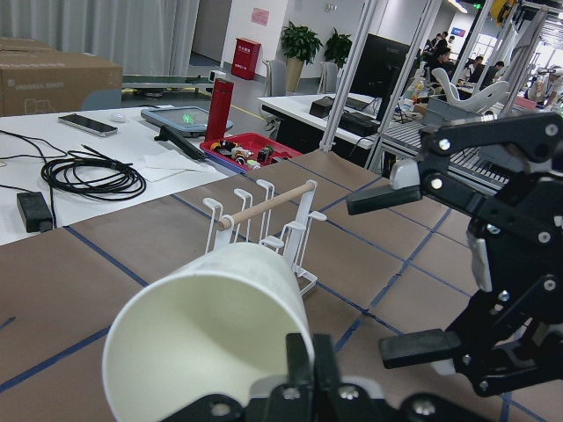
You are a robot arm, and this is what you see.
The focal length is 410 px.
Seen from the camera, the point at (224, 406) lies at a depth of 10.5 centimeters.
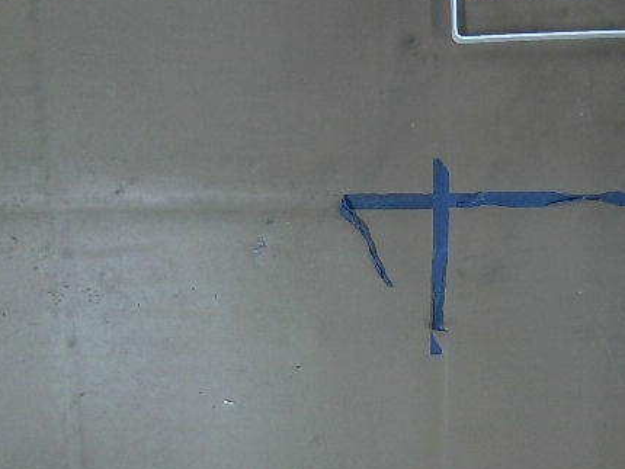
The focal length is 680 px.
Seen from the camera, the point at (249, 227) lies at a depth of 44.2 centimeters.
